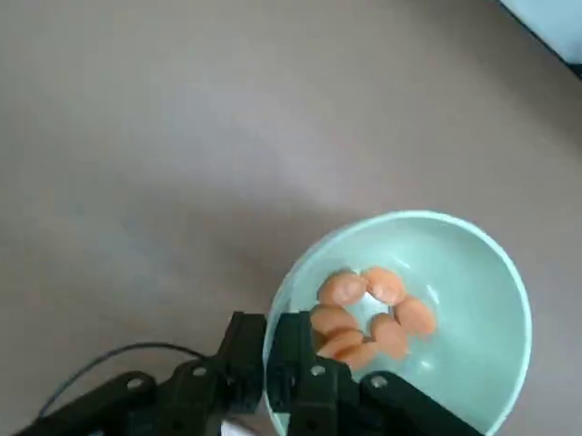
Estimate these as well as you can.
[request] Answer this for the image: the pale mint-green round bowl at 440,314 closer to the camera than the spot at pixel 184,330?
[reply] yes
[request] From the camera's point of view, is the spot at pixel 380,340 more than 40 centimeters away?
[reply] no
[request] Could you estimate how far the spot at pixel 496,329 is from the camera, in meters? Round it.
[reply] about 0.16 meters
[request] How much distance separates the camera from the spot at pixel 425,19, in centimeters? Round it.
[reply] about 27 centimeters
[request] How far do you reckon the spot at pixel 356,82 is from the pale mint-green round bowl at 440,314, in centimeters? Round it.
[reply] about 17 centimeters
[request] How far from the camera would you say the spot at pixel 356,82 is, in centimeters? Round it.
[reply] about 27 centimeters
